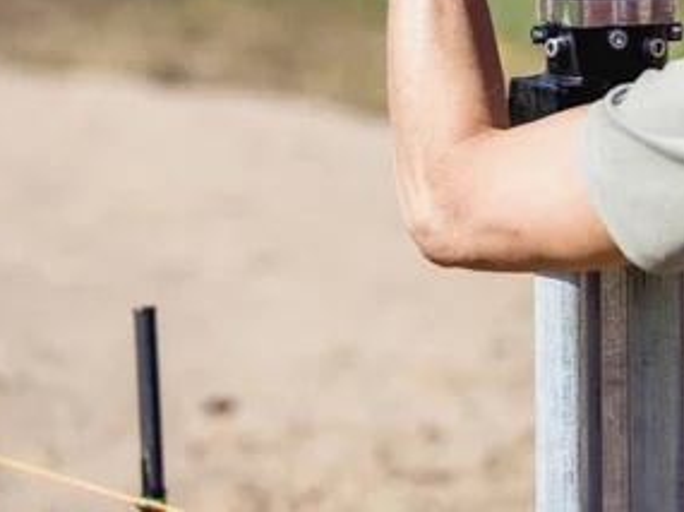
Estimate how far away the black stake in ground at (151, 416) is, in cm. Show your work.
Endpoints: (143, 306), (154, 499)
Physical span ≈ 27.8 cm
Span in the image = √((154 - 143)² + (499 - 306)²) = 193 px
Focal length ≈ 4500 px
Depth = focal length × physical span / span in the image = 4500 × 27.8 / 193 = 648.2 cm
